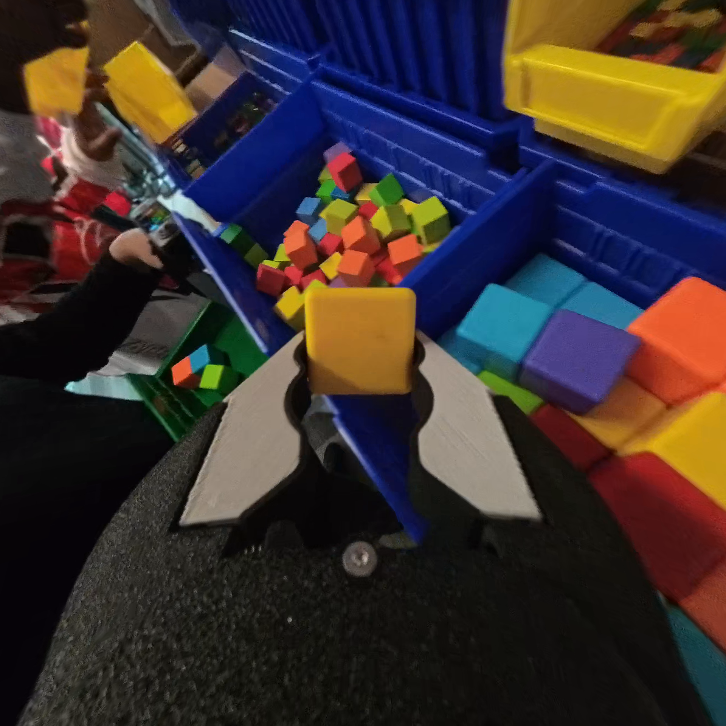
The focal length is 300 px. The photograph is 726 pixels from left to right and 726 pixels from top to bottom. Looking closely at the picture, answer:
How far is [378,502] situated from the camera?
30.45 inches

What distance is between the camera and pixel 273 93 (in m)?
0.48

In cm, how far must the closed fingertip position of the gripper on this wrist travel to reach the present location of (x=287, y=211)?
32.9

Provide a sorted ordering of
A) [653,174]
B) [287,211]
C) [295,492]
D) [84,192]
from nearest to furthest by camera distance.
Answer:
[295,492] → [653,174] → [287,211] → [84,192]

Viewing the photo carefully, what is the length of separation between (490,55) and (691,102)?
0.13 meters

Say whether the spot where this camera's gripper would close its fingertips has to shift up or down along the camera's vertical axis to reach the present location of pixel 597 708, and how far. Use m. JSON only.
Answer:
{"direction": "down", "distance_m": 0.057}

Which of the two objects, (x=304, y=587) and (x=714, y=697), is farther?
(x=714, y=697)

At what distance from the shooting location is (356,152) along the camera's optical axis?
1.144ft

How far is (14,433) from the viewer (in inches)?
11.54

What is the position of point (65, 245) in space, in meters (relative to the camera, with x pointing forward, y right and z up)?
(0.753, -0.735, 0.290)

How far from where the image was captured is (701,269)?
0.16 meters

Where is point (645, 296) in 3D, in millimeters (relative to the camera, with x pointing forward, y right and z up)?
(195, 181, 43)

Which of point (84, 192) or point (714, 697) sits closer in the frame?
point (714, 697)

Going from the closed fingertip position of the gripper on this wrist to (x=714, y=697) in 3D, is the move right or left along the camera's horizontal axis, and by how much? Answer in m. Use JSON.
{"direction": "right", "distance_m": 0.128}

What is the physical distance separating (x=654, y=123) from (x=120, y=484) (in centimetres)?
51.0

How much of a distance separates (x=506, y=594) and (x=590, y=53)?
0.22 m

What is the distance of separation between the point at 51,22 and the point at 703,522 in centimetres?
50.0

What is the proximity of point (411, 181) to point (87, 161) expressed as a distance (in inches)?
23.08

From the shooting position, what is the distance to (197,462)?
7.2 cm

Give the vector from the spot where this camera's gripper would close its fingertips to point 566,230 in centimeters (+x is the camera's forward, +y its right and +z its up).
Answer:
(5.9, 14.2, 7.8)

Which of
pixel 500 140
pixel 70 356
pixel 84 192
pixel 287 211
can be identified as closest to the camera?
pixel 500 140

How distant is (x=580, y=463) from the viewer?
0.595 feet

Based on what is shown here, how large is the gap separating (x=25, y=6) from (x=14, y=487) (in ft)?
1.23

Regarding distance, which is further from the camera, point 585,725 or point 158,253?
point 158,253

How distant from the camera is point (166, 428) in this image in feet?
1.43

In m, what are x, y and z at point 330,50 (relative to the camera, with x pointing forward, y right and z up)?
(0.335, -0.036, 0.343)

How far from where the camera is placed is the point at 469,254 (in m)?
0.21
